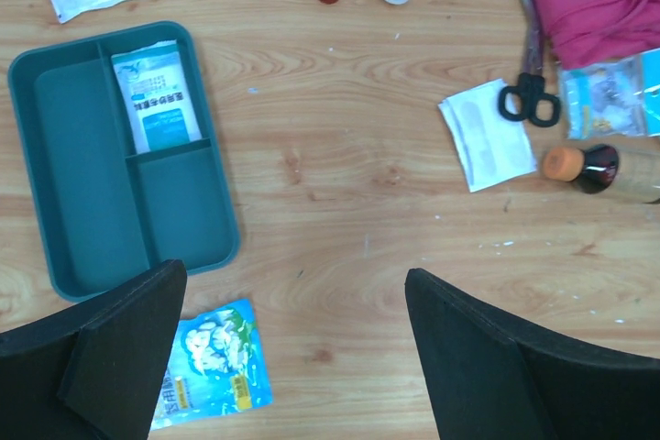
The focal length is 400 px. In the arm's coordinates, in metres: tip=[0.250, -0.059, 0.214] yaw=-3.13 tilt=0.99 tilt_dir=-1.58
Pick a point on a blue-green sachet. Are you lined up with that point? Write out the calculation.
Blue-green sachet: at (211, 367)
Going straight down, the gripper lands at: (288, 271)
Gap right in the picture ≈ -0.064 m
Gap up in the picture ≈ -0.081 m
Picture right, in the arm's axes = (cos(yaw), sin(yaw)) = (cos(-3.13), sin(-3.13)) = (-1.000, -0.012)
Picture up, in the arm's axes = (-sin(yaw), cos(yaw)) = (0.012, -1.000)
Move = gap right × picture right + gap up × picture up = -0.064 × (-1.000, -0.012) + (-0.081) × (0.012, -1.000) = (0.063, 0.082) m
Goal = tip + move = (0.250, -0.059) + (0.063, 0.082) = (0.313, 0.023) m
Length of the move = √(0.063² + 0.082²) = 0.103 m
Lined up (within 0.02 m)? 0.103 ≥ 0.02, so no
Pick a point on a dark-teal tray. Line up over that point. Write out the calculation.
Dark-teal tray: at (83, 220)
Going straight down, the gripper lands at: (288, 271)
Gap right in the picture ≈ -0.182 m
Gap up in the picture ≈ 0.041 m
Picture right, in the arm's axes = (cos(yaw), sin(yaw)) = (cos(-3.13), sin(-3.13)) = (-1.000, -0.012)
Picture up, in the arm's axes = (-sin(yaw), cos(yaw)) = (0.012, -1.000)
Move = gap right × picture right + gap up × picture up = -0.182 × (-1.000, -0.012) + 0.041 × (0.012, -1.000) = (0.182, -0.039) m
Goal = tip + move = (0.250, -0.059) + (0.182, -0.039) = (0.432, -0.098) m
Length of the move = √(0.182² + (-0.039)²) = 0.186 m
Lined up before moving (within 0.02 m)? 0.186 ≥ 0.02, so no
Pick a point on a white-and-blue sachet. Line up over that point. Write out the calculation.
White-and-blue sachet: at (154, 96)
Going straight down, the gripper lands at: (288, 271)
Gap right in the picture ≈ -0.123 m
Gap up in the picture ≈ 0.152 m
Picture right, in the arm's axes = (cos(yaw), sin(yaw)) = (cos(-3.13), sin(-3.13)) = (-1.000, -0.012)
Picture up, in the arm's axes = (-sin(yaw), cos(yaw)) = (0.012, -1.000)
Move = gap right × picture right + gap up × picture up = -0.123 × (-1.000, -0.012) + 0.152 × (0.012, -1.000) = (0.125, -0.151) m
Goal = tip + move = (0.250, -0.059) + (0.125, -0.151) = (0.375, -0.210) m
Length of the move = √(0.125² + (-0.151)²) = 0.196 m
Lined up before moving (within 0.02 m)? 0.196 ≥ 0.02, so no
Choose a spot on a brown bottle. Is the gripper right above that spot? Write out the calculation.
Brown bottle: at (629, 170)
Going straight down, the gripper lands at: (288, 271)
Gap right in the picture ≈ 0.280 m
Gap up in the picture ≈ 0.087 m
Picture right, in the arm's axes = (cos(yaw), sin(yaw)) = (cos(-3.13), sin(-3.13)) = (-1.000, -0.012)
Picture up, in the arm's axes = (-sin(yaw), cos(yaw)) = (0.012, -1.000)
Move = gap right × picture right + gap up × picture up = 0.280 × (-1.000, -0.012) + 0.087 × (0.012, -1.000) = (-0.279, -0.090) m
Goal = tip + move = (0.250, -0.059) + (-0.279, -0.090) = (-0.029, -0.149) m
Length of the move = √((-0.279)² + (-0.090)²) = 0.293 m
Lined up (within 0.02 m)? 0.293 ≥ 0.02, so no
